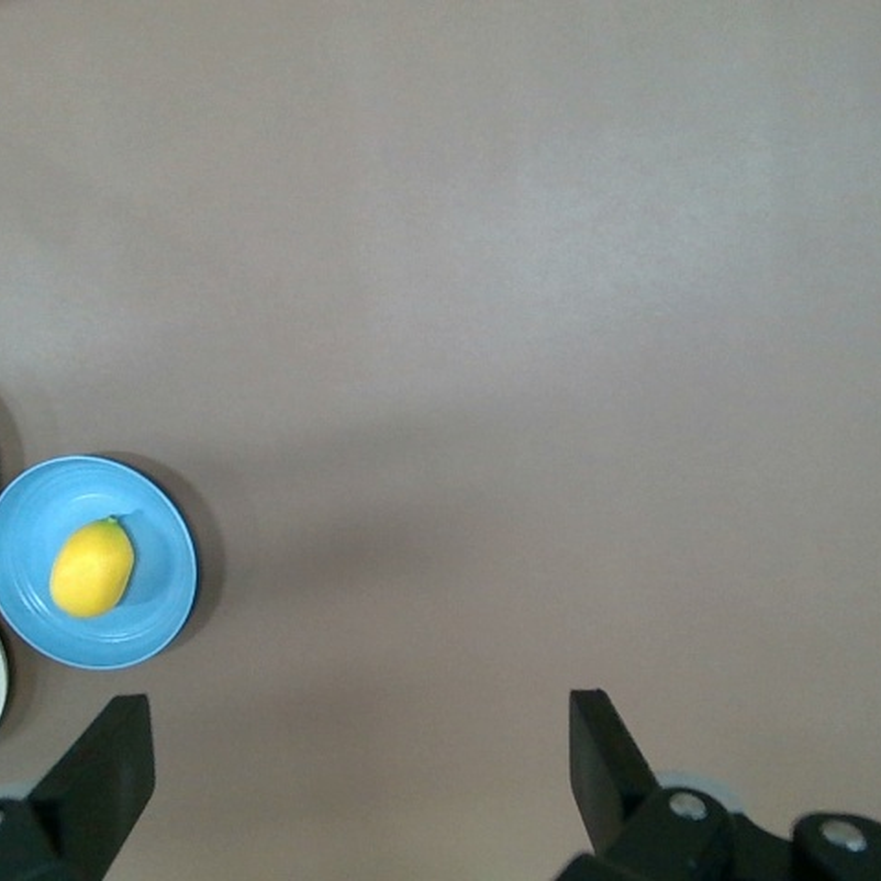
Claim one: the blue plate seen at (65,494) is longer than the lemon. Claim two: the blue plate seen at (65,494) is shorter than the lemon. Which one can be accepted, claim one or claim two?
Claim one
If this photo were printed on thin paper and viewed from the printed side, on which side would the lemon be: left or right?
Left
